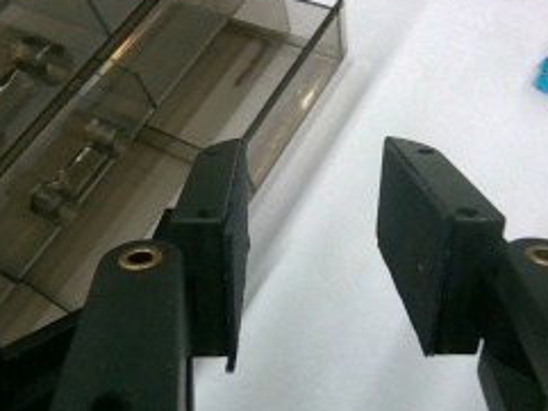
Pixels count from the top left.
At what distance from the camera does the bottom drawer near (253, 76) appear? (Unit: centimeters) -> About 22.1 centimeters
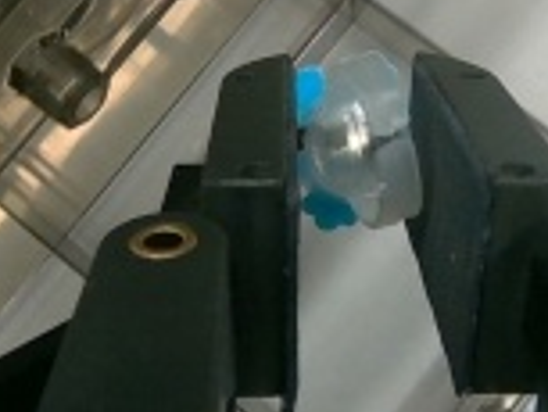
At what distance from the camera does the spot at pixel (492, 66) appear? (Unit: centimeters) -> About 15.8 centimeters
